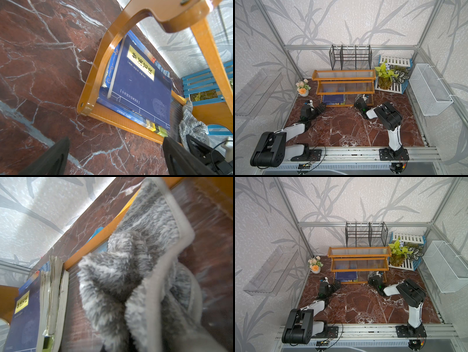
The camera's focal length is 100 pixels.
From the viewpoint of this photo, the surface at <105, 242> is 184 millimetres away.
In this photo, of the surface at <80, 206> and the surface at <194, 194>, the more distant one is the surface at <80, 206>.
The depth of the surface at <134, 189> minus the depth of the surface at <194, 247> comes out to 99 millimetres.
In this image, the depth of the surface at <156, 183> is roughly 109 millimetres.
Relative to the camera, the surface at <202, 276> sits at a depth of 87 millimetres.
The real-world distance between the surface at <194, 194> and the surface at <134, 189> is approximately 118 millimetres.
